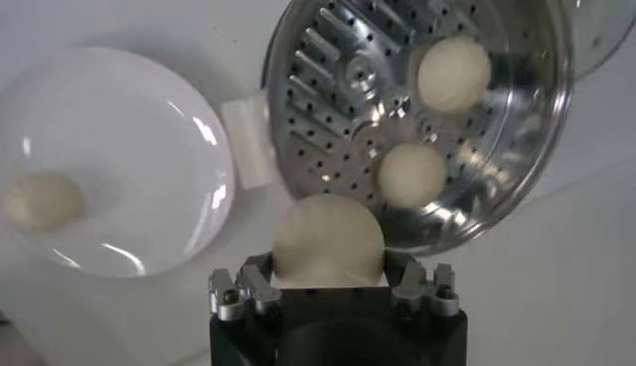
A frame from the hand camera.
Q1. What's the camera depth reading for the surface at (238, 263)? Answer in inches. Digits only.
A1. 21.5

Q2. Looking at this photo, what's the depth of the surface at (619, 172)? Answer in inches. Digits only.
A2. 25.6

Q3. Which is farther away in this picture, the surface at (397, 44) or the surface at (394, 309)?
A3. surface at (397, 44)

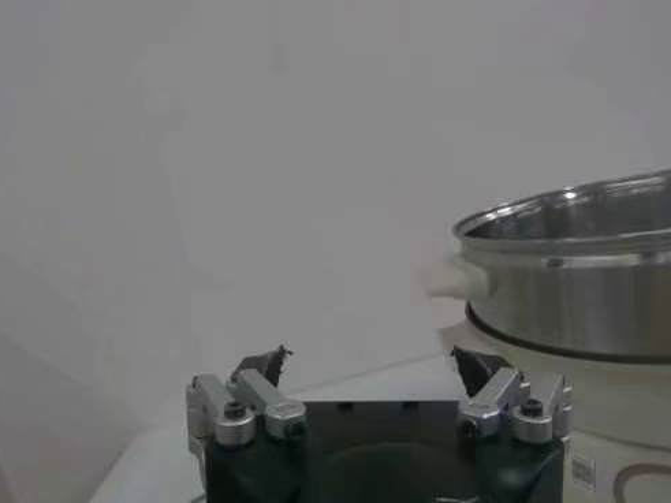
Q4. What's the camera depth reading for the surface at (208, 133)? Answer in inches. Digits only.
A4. 24.2

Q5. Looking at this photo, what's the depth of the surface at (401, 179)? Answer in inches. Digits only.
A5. 25.5

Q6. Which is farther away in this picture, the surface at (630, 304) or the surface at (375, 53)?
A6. surface at (375, 53)

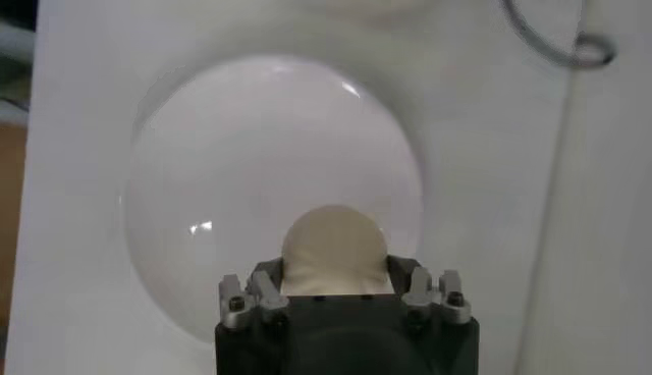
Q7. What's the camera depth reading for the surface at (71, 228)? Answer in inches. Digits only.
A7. 13.7

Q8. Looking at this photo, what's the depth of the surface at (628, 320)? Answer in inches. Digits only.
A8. 13.5

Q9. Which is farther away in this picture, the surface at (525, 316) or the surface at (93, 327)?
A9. surface at (525, 316)

